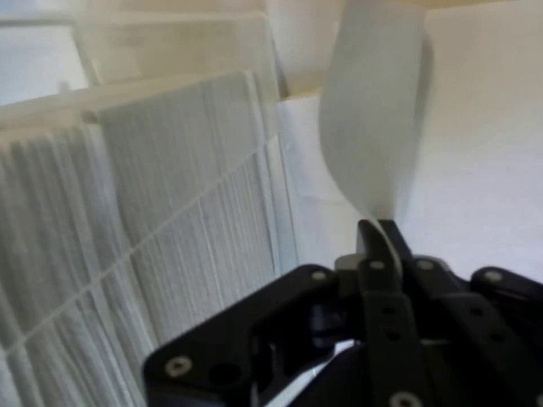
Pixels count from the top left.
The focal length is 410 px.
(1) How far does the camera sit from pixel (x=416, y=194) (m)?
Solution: It's roughly 0.181 metres from the lens.
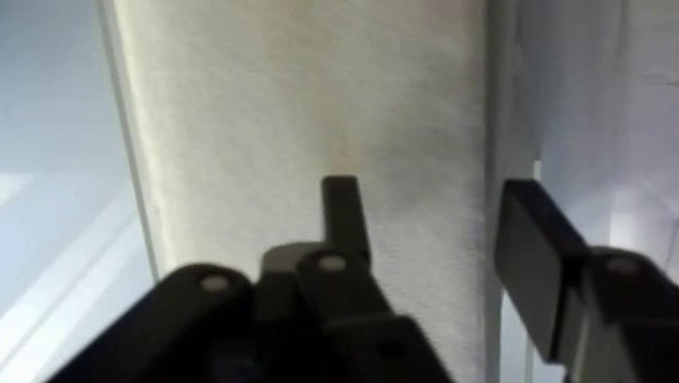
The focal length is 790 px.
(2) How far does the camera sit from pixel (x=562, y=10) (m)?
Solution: It's roughly 0.322 metres from the lens.
